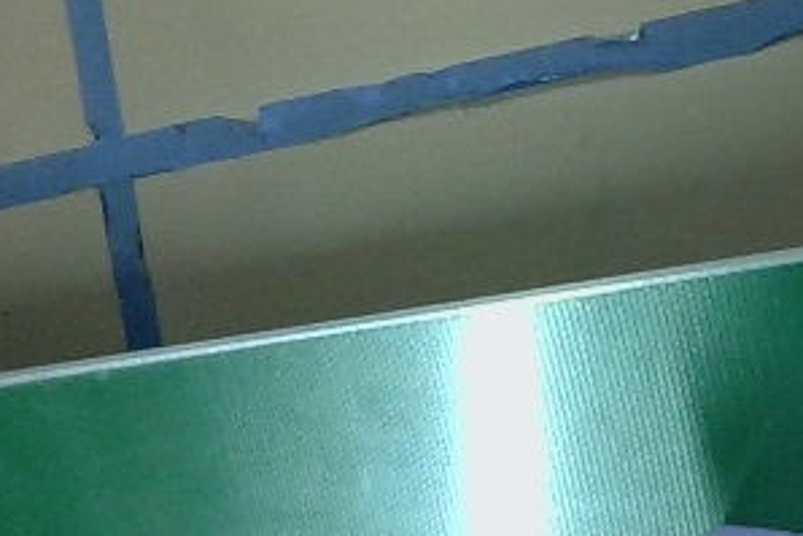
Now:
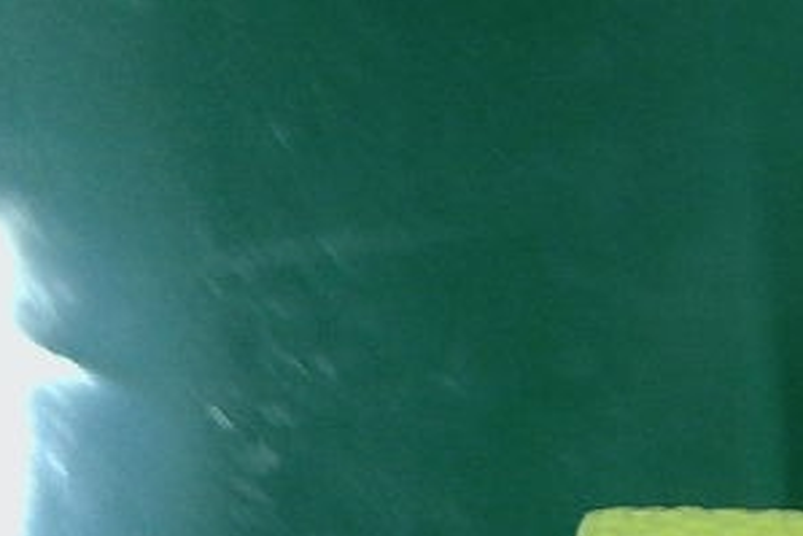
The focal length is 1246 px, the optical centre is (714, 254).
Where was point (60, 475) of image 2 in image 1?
out of view
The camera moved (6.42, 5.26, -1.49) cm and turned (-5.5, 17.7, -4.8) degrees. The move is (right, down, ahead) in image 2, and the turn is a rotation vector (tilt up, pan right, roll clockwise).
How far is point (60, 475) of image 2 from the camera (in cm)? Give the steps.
Same point in image 1: out of view, so can't triangulate
Depth by eye ≈ 19.6 cm
